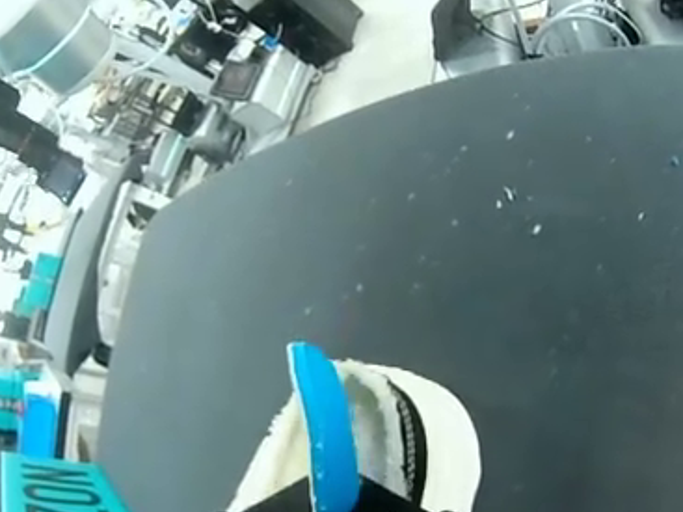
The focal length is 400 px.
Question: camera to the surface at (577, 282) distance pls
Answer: The camera is 14.0 centimeters from the surface at (577, 282).

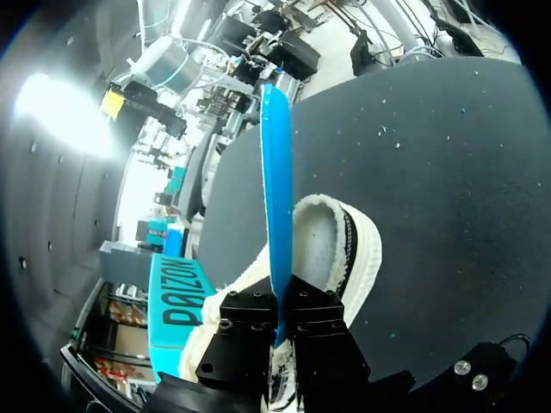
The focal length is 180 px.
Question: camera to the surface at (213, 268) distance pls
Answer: The camera is 40.3 centimeters from the surface at (213, 268).

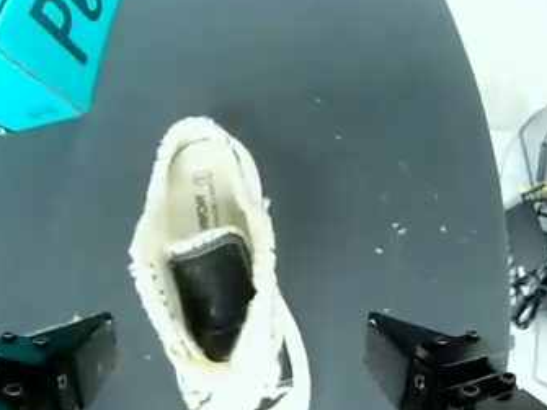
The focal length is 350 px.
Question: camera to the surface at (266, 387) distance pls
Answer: The camera is 19.6 centimeters from the surface at (266, 387).

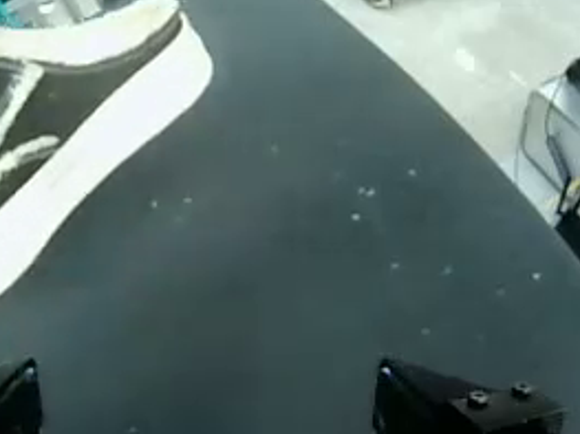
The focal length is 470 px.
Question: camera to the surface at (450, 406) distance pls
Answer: The camera is 7.9 centimeters from the surface at (450, 406).

